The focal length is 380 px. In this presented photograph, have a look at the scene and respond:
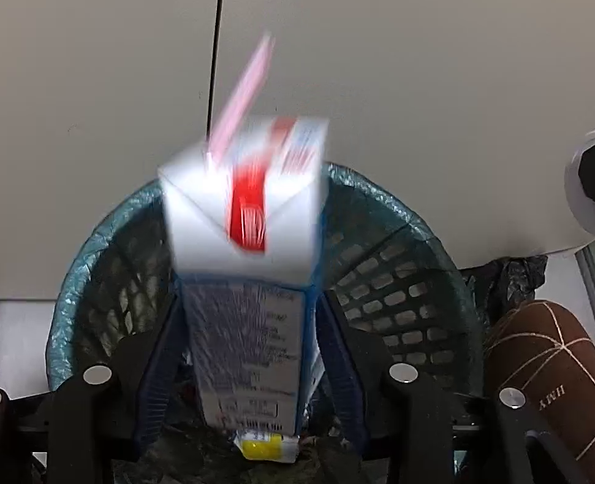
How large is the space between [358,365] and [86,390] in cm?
6.0

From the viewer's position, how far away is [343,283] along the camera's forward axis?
0.357 metres

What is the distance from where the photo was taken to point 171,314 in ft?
0.327

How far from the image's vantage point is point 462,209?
1.515ft

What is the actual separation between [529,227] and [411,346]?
1.490 ft

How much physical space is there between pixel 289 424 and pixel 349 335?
6.4 cm

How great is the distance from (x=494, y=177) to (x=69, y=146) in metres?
0.434

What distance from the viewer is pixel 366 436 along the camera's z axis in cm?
6.6

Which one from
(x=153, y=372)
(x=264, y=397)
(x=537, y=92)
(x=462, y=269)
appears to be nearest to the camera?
(x=153, y=372)

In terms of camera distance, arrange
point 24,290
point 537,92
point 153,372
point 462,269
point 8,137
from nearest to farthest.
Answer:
point 153,372
point 8,137
point 537,92
point 24,290
point 462,269

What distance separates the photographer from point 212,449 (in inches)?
13.17

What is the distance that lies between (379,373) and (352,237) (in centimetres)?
24.3

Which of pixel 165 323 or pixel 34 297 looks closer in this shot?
pixel 165 323

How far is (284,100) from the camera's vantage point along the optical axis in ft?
0.804

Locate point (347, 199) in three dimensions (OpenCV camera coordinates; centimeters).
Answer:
(4.0, -3.3, 29.5)

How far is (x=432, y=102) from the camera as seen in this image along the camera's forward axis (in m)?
0.265

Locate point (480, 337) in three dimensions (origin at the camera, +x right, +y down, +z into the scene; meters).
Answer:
(0.134, 0.070, 0.246)

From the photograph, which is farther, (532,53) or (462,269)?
(462,269)

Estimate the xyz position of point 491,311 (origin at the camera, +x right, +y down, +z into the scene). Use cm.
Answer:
(45.0, 16.5, 78.1)

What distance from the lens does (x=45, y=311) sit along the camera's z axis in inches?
22.13

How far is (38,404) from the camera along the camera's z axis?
6.6cm

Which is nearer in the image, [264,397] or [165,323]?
[165,323]

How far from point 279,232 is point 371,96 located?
19.8cm
